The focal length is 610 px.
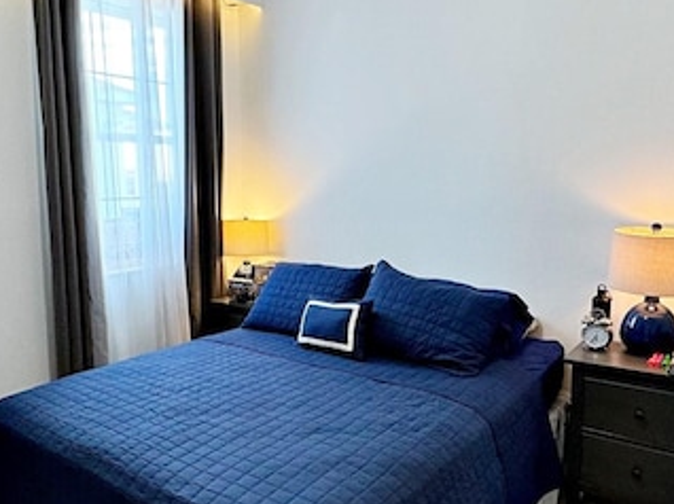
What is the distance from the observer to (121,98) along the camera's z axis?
3122 mm

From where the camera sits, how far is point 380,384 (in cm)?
231

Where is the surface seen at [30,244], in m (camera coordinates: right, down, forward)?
(-1.49, -0.04, 2.84)

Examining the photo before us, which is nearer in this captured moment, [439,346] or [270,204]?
[439,346]

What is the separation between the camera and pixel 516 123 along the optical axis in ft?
9.58

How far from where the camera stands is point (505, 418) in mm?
2146

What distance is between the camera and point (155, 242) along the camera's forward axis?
3.34m

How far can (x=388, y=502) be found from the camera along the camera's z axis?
1522 millimetres

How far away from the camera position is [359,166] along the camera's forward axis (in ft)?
11.3

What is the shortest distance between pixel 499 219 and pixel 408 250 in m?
0.52

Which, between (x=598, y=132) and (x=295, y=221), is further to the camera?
(x=295, y=221)

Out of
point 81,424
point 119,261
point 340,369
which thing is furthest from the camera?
point 119,261

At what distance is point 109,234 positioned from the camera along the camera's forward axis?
3.14 meters

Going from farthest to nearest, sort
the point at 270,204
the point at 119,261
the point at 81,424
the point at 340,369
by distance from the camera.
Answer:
the point at 270,204
the point at 119,261
the point at 340,369
the point at 81,424

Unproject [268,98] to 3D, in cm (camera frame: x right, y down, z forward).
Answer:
(-45, -97, 381)

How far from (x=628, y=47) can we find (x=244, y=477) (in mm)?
2303

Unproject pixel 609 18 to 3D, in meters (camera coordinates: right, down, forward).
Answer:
(1.14, -0.99, 2.67)

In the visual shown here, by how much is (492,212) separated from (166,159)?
1.78 meters

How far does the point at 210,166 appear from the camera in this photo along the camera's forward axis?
3.62 meters

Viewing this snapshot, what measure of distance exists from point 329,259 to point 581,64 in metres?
1.65

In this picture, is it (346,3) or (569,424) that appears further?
(346,3)

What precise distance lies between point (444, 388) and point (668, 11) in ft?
5.76

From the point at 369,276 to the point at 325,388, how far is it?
95cm
